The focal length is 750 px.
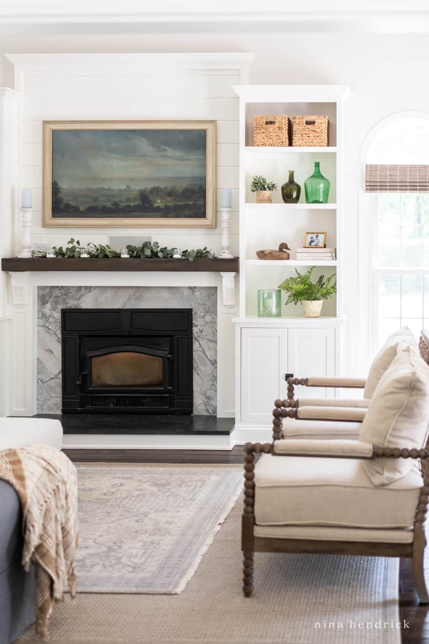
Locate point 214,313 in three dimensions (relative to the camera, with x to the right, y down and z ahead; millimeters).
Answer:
(-2, -70, 6309)

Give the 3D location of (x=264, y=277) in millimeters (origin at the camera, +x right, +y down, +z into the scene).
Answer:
(429, -378, 6414)

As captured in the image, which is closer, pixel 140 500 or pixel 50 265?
pixel 140 500

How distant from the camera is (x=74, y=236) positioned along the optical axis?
21.0 ft

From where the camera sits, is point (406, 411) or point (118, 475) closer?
point (406, 411)

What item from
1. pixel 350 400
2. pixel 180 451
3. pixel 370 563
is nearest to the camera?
pixel 370 563

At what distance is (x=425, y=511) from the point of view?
118 inches

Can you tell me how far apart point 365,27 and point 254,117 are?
1483 mm

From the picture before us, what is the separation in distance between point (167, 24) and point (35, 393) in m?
3.28

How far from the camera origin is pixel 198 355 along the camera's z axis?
6.33 m

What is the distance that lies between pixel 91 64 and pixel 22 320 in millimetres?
2202

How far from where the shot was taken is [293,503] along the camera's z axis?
3027 mm

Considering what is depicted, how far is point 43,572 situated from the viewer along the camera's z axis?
105 inches

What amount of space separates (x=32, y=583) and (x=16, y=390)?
375 centimetres

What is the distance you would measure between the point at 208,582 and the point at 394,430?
1.04m

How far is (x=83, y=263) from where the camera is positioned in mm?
6090

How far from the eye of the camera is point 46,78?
6.27 metres

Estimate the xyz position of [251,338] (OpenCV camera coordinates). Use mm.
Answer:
(293, 133, 5891)

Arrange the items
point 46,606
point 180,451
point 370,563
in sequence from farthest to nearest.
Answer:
point 180,451 → point 370,563 → point 46,606

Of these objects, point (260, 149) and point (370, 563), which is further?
point (260, 149)

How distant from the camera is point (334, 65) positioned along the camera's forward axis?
6.18 meters

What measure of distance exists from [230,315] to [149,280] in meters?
0.74

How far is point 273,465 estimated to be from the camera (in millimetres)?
3277
